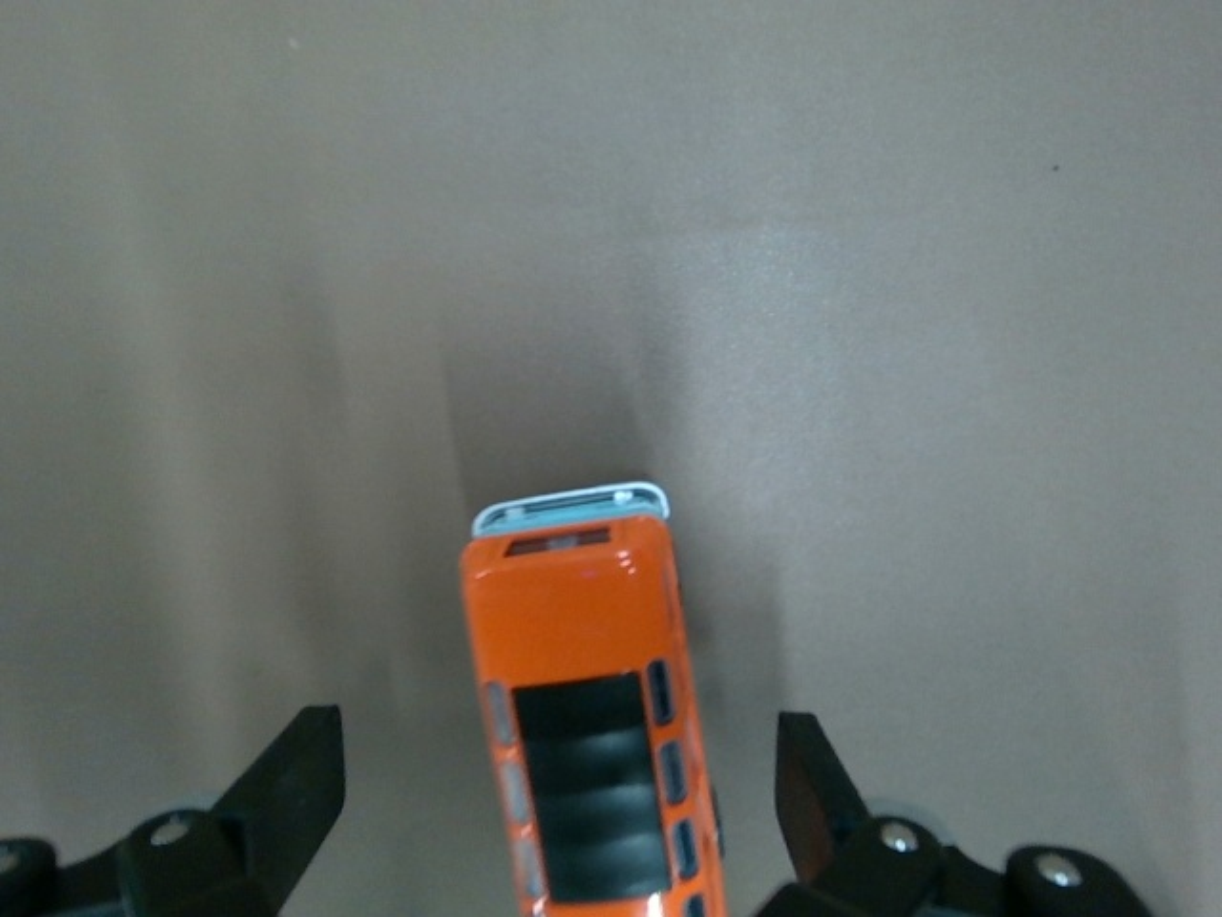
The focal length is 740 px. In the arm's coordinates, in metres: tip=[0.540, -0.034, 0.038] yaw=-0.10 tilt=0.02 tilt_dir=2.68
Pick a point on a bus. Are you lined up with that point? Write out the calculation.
Bus: pixel (583, 709)
Spot straight below the gripper: (567, 730)
Gap right in the image ~ 0.005 m
Gap up in the image ~ 0.012 m
Image right, in the arm's axes = (cos(yaw), sin(yaw)) = (cos(-0.10), sin(-0.10)) = (0.995, -0.100)
Image up, in the arm's axes = (-sin(yaw), cos(yaw)) = (0.100, 0.995)
Move = gap right * image right + gap up * image up = 0.005 * (0.995, -0.100) + 0.012 * (0.100, 0.995) = (0.006, 0.011) m
Goal = tip + move = (0.540, -0.034) + (0.006, 0.011) = (0.546, -0.023) m
Distance to move = sqrt(0.006**2 + 0.011**2) = 0.013 m
Lined up (within 0.02 m)? 0.013 < 0.02, so yes
